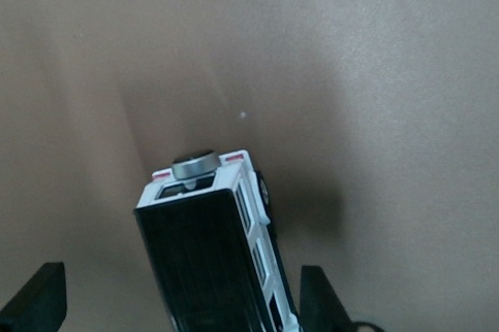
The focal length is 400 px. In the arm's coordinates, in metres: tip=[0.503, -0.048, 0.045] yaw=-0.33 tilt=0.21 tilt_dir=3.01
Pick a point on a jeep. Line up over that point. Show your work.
Jeep: at (215, 279)
Where the gripper would land: (186, 275)
Error right in the picture ≈ 0.014 m
Error up in the picture ≈ 0.007 m
Picture right, in the arm's axes = (cos(yaw), sin(yaw)) = (cos(-0.33), sin(-0.33)) = (0.946, -0.324)
Picture up, in the arm's axes = (-sin(yaw), cos(yaw)) = (0.324, 0.946)
Move = error right × picture right + error up × picture up = 0.014 × (0.946, -0.324) + 0.007 × (0.324, 0.946) = (0.016, 0.002) m
New position = tip + move = (0.503, -0.048) + (0.016, 0.002) = (0.519, -0.046) m
Distance to move = √(0.016² + 0.002²) = 0.016 m
Lined up before moving (within 0.02 m)? 0.016 < 0.02, so yes
